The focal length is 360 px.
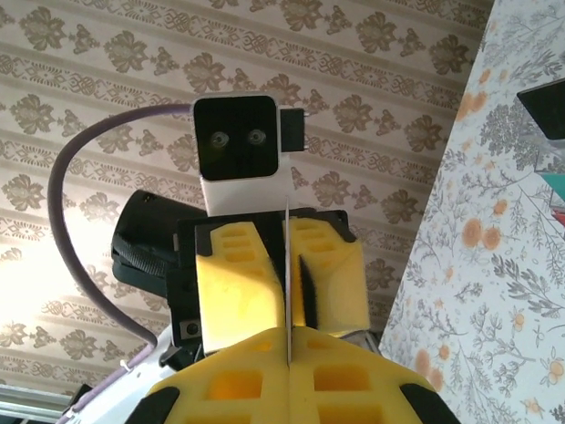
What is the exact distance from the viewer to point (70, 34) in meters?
0.59

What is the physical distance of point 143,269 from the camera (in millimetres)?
261

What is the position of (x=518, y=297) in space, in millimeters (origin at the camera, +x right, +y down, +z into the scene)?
(248, 90, 368)

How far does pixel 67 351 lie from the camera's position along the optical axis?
713 millimetres

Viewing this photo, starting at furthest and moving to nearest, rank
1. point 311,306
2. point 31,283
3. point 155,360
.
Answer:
point 31,283 > point 155,360 > point 311,306

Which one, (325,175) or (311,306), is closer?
(311,306)

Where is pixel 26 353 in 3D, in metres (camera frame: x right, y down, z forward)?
(-0.514, 0.284, 0.711)

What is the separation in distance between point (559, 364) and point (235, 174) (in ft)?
1.09

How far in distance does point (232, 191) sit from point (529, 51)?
0.46 metres

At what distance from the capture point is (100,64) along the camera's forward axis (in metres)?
0.60

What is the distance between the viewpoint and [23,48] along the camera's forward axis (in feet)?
1.95

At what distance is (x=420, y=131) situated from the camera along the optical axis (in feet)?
2.12

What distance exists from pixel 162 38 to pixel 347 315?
2.039 feet

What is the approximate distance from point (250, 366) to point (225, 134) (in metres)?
0.12

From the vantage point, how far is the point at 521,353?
1.145 feet

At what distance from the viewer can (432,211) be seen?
0.59 meters

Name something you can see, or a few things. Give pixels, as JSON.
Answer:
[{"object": "thin card", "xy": [287, 264]}]

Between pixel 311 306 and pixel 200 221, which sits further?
pixel 200 221
